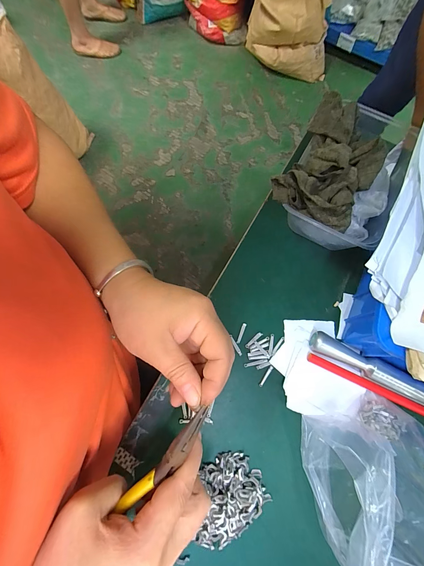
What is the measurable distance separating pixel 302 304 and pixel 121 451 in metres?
0.24

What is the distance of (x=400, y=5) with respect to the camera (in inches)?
43.69

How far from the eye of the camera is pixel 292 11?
1.10m

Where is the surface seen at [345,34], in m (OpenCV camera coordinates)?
(0.634, -1.179, 1.239)

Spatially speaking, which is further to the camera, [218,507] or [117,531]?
[218,507]

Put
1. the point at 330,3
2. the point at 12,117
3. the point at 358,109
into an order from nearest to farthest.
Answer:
the point at 12,117, the point at 358,109, the point at 330,3

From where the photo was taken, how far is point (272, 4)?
1.10 meters

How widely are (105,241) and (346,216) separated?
0.740 ft

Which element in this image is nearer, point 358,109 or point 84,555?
point 84,555

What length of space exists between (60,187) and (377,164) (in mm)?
298

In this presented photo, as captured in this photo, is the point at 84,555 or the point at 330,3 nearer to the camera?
the point at 84,555

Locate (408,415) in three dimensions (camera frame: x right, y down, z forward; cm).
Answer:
(19.5, 13.1, 25.9)

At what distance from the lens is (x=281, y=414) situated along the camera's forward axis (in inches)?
10.34

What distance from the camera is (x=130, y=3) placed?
1.65 metres

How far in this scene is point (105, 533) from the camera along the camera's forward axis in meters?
0.16

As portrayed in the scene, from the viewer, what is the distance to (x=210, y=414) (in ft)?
0.86

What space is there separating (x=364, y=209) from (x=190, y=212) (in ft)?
3.07

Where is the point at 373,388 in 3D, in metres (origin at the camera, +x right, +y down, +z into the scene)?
(0.161, 0.105, 0.260)

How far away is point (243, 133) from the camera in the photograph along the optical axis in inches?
49.58

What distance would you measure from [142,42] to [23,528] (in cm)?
209.2

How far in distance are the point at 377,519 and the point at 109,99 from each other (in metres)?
1.78

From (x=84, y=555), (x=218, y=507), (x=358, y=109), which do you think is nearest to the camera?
(x=84, y=555)

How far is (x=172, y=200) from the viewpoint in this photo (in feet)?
3.82
